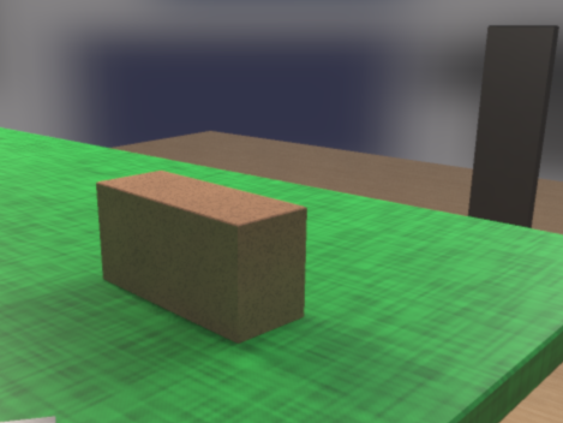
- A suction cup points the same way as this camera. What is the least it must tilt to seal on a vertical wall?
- About 15 degrees
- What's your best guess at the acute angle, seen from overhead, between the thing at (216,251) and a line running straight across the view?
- About 44 degrees
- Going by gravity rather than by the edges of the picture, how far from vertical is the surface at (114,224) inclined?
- About 0 degrees
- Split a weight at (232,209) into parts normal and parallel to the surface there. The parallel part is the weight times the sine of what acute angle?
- About 0 degrees
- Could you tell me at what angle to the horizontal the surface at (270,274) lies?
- About 90 degrees
